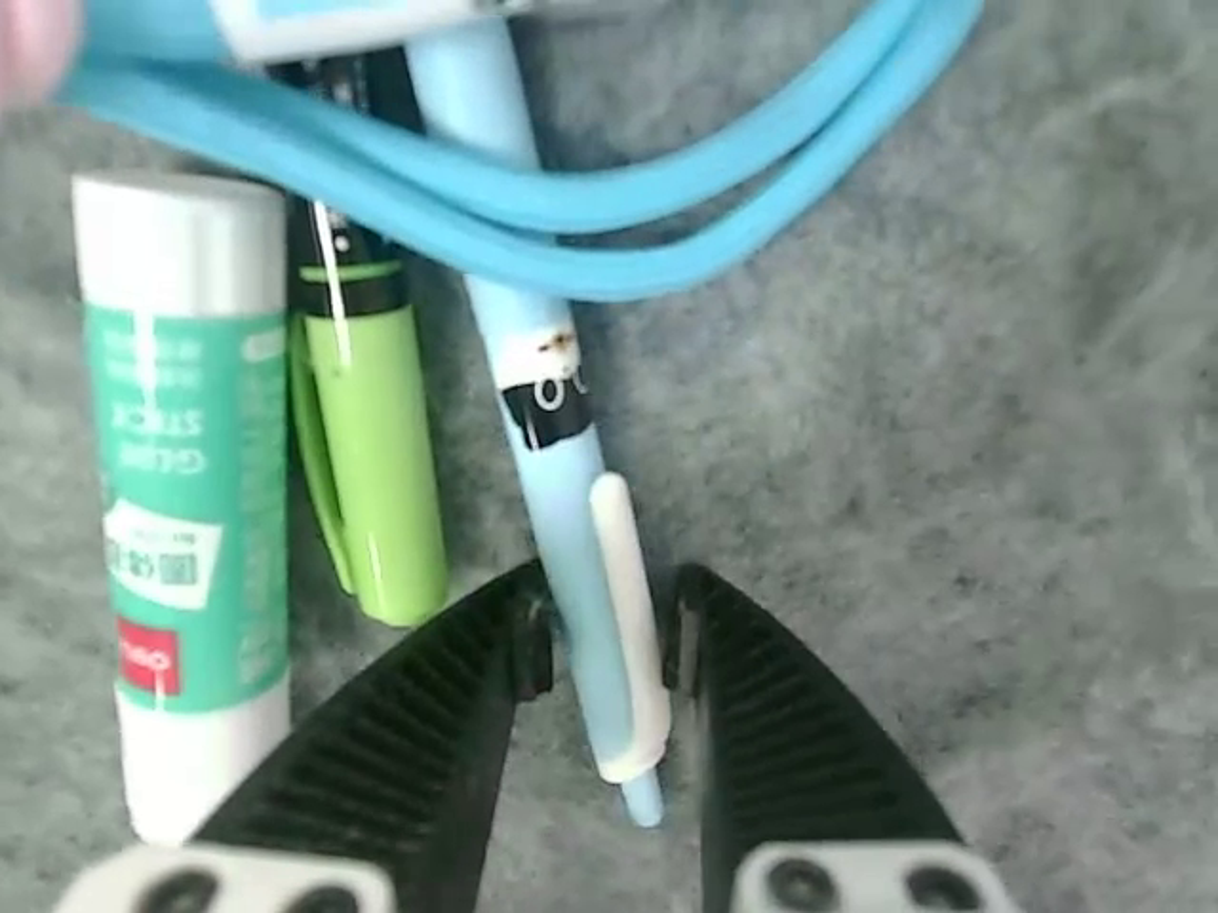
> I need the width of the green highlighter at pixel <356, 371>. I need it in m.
0.016 m.
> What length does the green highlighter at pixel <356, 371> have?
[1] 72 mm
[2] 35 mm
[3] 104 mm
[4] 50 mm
4
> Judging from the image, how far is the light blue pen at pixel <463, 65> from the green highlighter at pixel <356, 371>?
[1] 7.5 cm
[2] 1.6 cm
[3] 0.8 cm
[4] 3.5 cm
4
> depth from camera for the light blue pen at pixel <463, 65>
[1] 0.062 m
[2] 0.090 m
2
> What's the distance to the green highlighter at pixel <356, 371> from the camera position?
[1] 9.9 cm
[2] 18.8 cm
1
